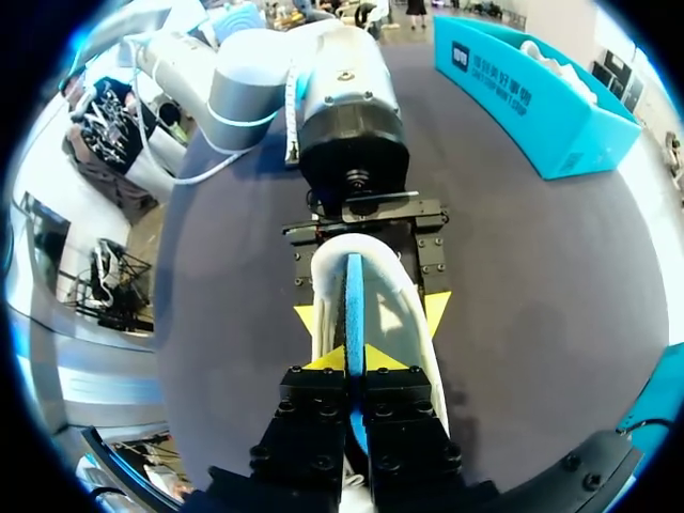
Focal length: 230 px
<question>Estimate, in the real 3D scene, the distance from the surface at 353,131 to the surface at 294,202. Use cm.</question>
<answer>Approx. 18.2 centimetres.</answer>
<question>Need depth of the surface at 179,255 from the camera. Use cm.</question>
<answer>Approx. 28.4 centimetres.</answer>
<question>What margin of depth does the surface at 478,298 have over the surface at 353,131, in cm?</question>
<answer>Approx. 9.0 centimetres.</answer>
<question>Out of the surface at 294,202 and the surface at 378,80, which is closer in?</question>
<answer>The surface at 378,80.</answer>
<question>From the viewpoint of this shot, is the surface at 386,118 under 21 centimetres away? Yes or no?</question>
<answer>Yes.</answer>
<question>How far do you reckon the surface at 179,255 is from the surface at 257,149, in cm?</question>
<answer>Approx. 22.4 centimetres.</answer>
